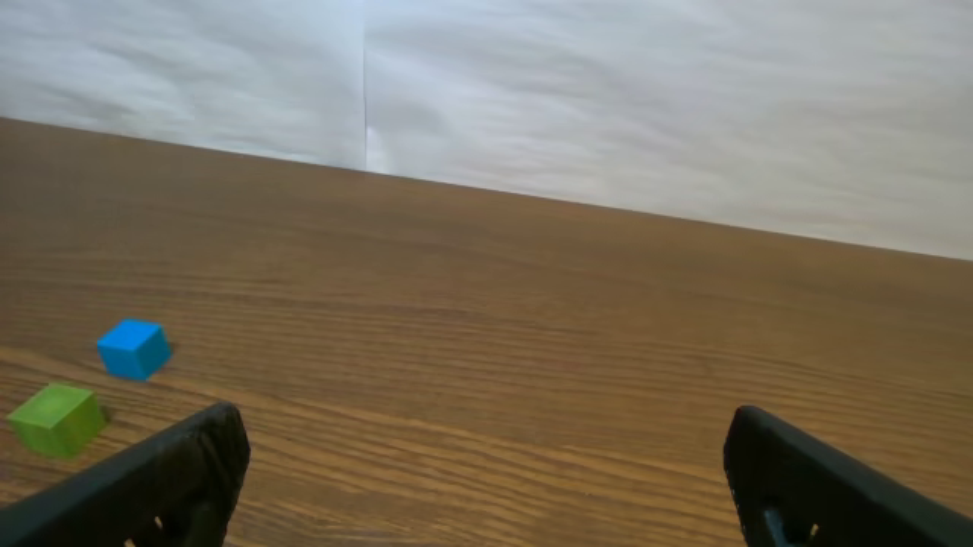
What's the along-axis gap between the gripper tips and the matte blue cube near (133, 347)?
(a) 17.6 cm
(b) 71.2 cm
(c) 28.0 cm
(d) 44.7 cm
a

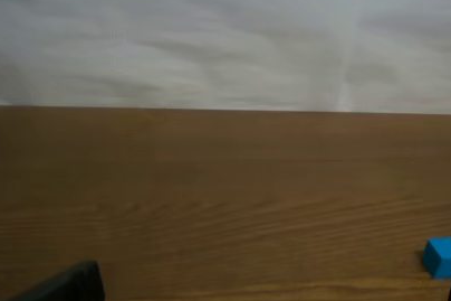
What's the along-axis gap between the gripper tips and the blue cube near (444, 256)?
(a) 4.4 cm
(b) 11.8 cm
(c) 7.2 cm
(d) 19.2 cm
d

